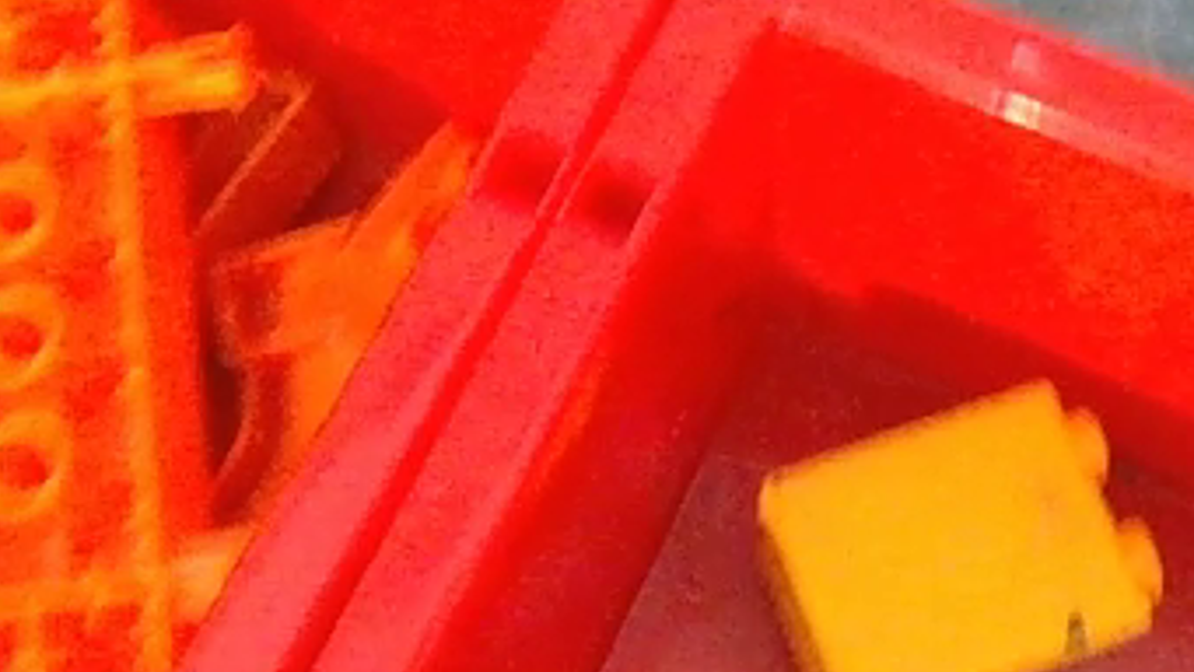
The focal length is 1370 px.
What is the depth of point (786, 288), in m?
0.192
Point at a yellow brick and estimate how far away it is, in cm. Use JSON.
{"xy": [957, 558], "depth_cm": 16.4}
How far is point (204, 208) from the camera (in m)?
0.192
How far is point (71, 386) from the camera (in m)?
0.163
